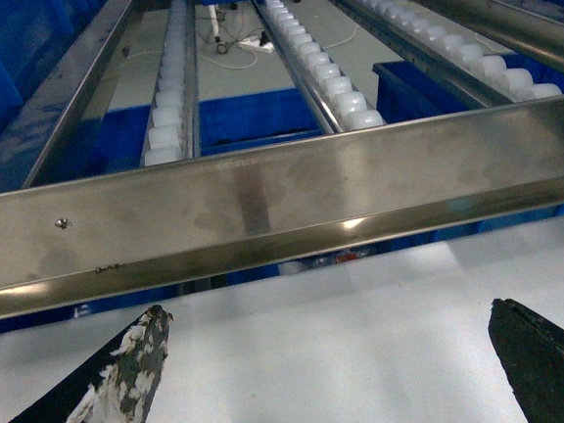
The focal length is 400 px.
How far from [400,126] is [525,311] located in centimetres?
15.6

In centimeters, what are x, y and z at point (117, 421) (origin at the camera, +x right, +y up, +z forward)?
(-3.2, -4.1, 7.6)

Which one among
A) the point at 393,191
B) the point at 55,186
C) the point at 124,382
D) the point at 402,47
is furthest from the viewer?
the point at 402,47

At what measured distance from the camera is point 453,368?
30.4 cm

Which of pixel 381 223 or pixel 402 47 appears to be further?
pixel 402 47

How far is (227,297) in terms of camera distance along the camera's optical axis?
36.2cm

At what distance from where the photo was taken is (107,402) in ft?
0.239

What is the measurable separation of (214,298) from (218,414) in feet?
0.334

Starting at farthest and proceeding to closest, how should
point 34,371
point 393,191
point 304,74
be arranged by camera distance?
point 304,74, point 34,371, point 393,191

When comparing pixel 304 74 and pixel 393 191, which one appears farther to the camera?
pixel 304 74

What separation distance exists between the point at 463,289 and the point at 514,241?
0.280 feet

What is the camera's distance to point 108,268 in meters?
0.267

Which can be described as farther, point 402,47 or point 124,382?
point 402,47

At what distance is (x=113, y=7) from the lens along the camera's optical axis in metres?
0.586

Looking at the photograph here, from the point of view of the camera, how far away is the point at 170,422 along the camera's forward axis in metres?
0.293

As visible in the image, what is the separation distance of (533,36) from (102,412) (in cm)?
49.3

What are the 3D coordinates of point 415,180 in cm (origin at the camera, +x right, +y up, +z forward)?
(8.8, 2.0, 25.8)

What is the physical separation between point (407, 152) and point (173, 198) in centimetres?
14.2

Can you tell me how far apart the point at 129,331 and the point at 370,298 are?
294 millimetres

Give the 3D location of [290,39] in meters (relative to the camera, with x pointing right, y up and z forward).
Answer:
(0.010, 0.211, 0.495)

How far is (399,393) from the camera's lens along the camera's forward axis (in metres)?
0.295

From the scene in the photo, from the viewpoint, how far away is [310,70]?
1.341 feet

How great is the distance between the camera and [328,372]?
0.309 meters
